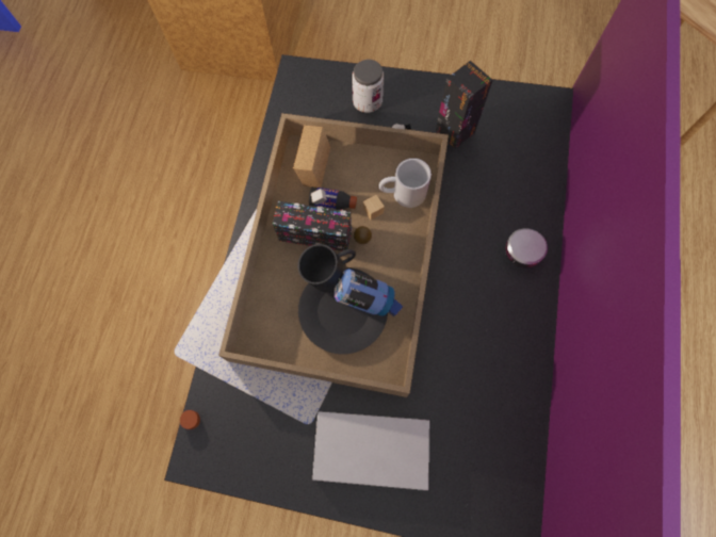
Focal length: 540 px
Estimate depth: point (514, 217). Report lengths in metres. Round it.
=> 1.3 m
Give the depth of the cube seen at (373, 207) relative to the camera. Report lengths in metres. Round it.
=> 1.3 m
please estimate depth for the mug seen at (323, 266)
Report lengths in metres. Round it.
=> 1.2 m
